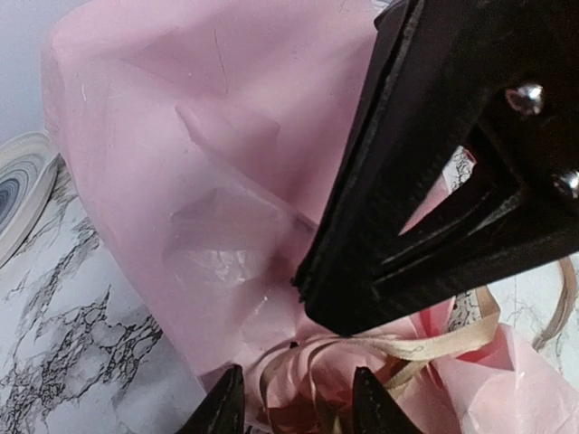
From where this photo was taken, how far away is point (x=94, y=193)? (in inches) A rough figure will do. 4 in
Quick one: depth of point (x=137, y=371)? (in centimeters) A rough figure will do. 14 cm
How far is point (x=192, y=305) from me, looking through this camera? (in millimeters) 91 mm
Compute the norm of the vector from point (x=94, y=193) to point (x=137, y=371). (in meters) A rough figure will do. 0.10 m
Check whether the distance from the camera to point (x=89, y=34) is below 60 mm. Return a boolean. False
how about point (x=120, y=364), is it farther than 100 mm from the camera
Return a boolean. True
